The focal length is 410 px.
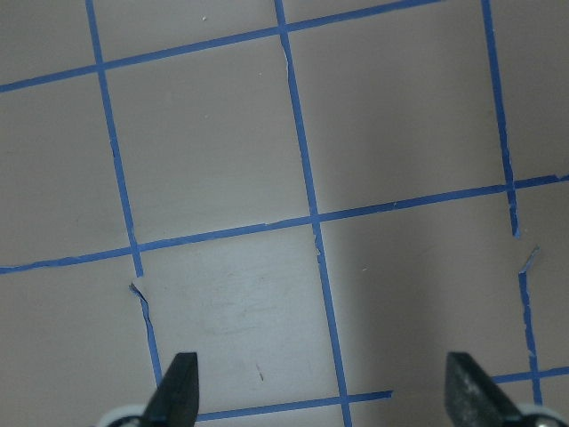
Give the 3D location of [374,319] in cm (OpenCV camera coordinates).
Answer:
(11.2, 13.4, 52.7)

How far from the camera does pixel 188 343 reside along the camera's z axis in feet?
1.796

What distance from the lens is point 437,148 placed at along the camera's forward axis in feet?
1.656

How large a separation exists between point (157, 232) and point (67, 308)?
165mm

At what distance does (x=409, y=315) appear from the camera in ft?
1.715

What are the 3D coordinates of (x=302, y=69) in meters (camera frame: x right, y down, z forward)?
(0.020, -0.180, 0.510)

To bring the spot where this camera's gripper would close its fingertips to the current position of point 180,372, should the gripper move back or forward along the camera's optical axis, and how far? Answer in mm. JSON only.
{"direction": "back", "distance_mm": 31}

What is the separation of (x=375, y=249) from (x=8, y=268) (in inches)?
19.37

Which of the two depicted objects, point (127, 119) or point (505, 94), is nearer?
point (505, 94)

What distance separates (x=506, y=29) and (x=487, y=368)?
41.6 cm

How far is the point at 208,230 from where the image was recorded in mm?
533

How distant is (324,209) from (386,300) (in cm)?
14.0

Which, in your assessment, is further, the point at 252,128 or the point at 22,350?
the point at 22,350

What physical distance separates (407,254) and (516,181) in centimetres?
15.7

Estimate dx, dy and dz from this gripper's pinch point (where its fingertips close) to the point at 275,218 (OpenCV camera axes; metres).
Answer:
(-0.027, -0.053, 0.365)

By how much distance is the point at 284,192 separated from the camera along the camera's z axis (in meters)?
0.522

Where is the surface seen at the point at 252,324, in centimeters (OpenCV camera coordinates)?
(-4.6, 14.3, 53.9)

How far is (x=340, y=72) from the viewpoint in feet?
1.662

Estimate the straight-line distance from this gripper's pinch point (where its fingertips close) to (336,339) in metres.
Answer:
0.389

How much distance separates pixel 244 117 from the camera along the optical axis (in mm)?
519

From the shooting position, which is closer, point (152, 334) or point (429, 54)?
point (429, 54)

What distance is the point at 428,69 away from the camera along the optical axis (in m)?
0.499

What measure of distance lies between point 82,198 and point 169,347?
22.8 cm

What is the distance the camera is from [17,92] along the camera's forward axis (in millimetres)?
538

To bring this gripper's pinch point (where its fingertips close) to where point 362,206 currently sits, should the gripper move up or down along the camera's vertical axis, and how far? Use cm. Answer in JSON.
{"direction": "up", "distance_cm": 6.8}
